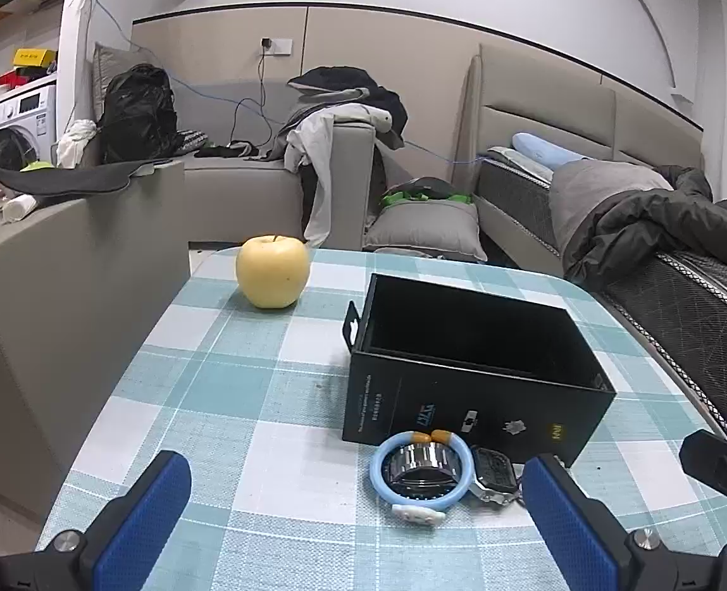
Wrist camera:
1. depth check: pixel (394,405) vs pixel (413,342), which is farther
Reply in plain English.
Between pixel (394,405) and pixel (413,342), the more distant from the lens is pixel (413,342).
2. Tell me if pixel (419,284) is nearer to the camera than 10 cm. Write 1 for yes and 0 for no.
0
3. How do pixel (350,31) and pixel (59,315) compare, which is closer to the camera? Reply in plain English.
Depth-wise, of pixel (350,31) and pixel (59,315), the nearer is pixel (59,315).
